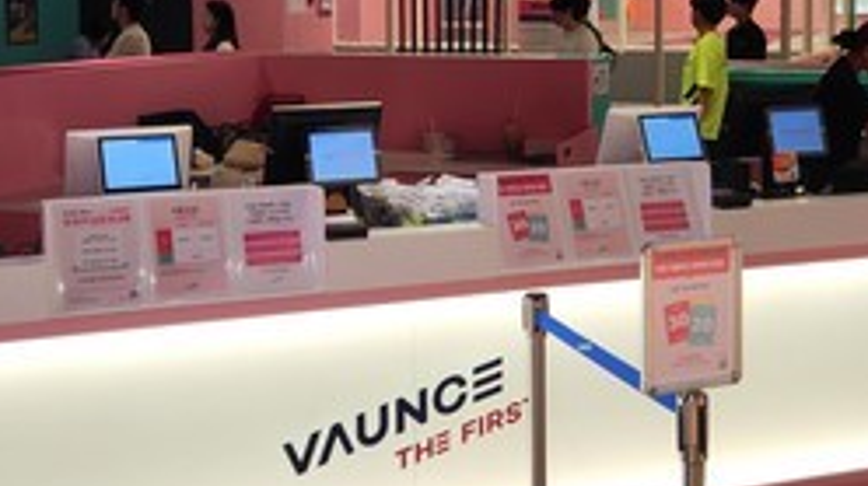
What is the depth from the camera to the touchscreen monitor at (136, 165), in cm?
420.0
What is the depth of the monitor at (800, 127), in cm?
500.0
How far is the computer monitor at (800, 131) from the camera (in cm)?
500.0
